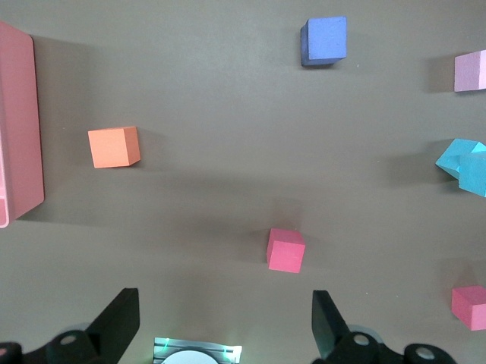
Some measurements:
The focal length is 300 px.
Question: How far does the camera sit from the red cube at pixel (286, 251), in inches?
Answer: 21.1 inches

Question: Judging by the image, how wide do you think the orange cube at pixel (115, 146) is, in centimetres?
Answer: 8.3 centimetres

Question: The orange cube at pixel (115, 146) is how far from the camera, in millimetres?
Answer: 481 millimetres

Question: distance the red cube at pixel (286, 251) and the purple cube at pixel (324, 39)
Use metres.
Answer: 0.357 metres

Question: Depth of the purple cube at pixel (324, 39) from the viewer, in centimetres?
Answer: 44.7 centimetres

